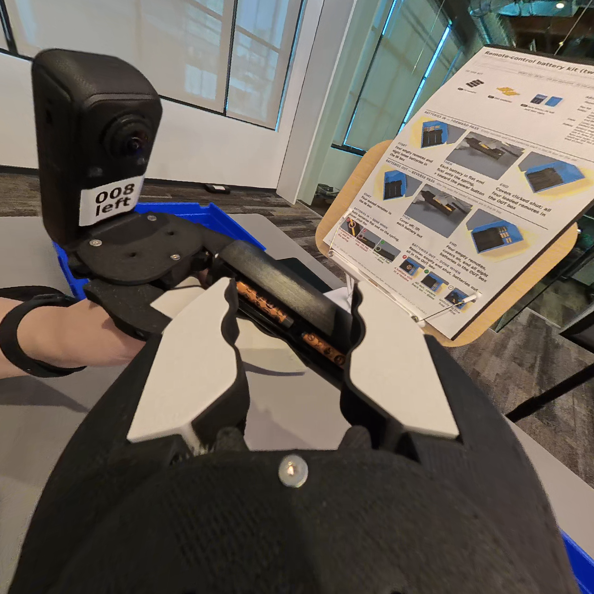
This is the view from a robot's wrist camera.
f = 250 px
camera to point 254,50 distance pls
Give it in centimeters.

253.2 centimeters

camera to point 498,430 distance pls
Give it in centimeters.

6.1 centimeters

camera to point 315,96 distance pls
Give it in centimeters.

290.4 centimeters

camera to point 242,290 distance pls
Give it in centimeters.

14.5 centimeters

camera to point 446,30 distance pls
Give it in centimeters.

398.1 centimeters

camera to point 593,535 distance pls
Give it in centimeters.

35.7 centimeters

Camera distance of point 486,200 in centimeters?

36.0 centimeters

